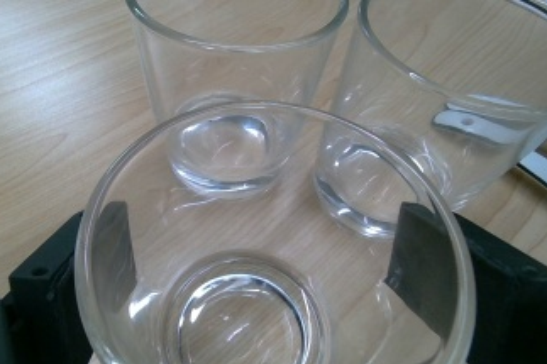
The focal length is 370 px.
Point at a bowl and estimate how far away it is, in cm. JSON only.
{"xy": [270, 297], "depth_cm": 14.2}
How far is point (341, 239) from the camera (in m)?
0.164
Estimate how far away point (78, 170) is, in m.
0.179
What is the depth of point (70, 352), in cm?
7.0
